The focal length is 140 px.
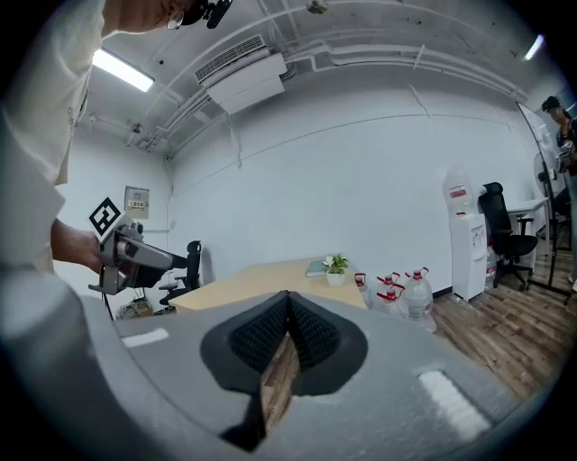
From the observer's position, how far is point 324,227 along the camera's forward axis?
1.359 metres

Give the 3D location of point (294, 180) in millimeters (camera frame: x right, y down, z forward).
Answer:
(65, -526, 1445)

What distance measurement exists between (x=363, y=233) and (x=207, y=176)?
223.3 centimetres

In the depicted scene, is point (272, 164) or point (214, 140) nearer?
point (272, 164)

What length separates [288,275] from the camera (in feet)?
2.977

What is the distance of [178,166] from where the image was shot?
6.953 ft

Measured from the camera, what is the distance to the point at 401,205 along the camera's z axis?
112.0cm

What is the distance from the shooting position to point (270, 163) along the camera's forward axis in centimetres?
153.0

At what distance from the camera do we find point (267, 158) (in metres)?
1.540

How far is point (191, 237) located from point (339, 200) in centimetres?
225.0

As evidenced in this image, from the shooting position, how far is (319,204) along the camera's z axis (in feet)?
4.492

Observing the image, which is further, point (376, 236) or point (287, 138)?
point (287, 138)

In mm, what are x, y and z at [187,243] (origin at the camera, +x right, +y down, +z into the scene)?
(-1734, 259, 2019)

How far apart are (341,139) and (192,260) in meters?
2.281

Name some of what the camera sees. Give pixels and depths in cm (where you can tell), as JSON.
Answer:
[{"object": "water dispenser", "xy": [462, 234]}, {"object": "plant", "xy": [335, 264], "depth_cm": 56.8}]

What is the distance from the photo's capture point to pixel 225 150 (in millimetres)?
1737

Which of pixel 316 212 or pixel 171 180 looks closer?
pixel 316 212

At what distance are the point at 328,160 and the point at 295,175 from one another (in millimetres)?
391
